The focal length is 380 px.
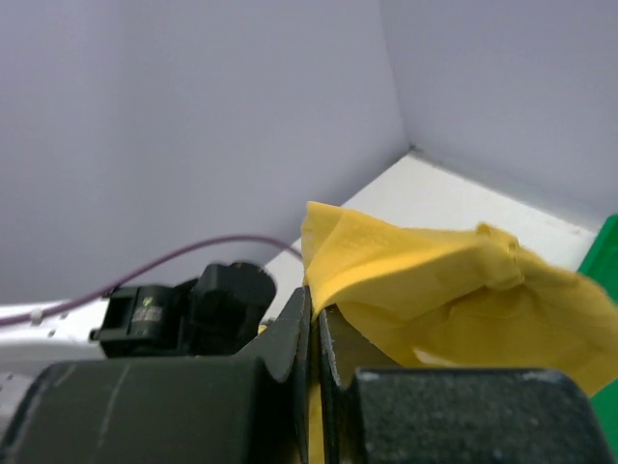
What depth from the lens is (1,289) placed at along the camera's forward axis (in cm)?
61.9

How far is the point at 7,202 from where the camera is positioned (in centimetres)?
56.8

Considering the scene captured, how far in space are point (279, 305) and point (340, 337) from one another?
677 mm

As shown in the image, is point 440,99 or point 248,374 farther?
point 440,99

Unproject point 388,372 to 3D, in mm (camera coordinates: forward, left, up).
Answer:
(33, -6, -12)

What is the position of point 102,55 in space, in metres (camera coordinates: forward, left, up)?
(0.549, 0.313, 0.267)

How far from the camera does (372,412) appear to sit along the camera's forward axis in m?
0.031

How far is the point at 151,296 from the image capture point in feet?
1.198

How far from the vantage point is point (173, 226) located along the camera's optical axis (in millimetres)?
735

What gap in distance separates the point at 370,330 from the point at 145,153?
622 mm

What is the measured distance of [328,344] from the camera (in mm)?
87

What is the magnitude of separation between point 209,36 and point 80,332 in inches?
19.62

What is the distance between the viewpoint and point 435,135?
0.859m

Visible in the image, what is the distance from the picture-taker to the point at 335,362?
74 mm

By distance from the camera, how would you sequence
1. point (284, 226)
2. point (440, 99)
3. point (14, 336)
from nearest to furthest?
point (14, 336)
point (440, 99)
point (284, 226)

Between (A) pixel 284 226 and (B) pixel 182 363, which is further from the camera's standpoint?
(A) pixel 284 226

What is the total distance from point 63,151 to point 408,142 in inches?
29.37

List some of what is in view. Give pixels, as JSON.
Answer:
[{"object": "bra", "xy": [463, 280]}]
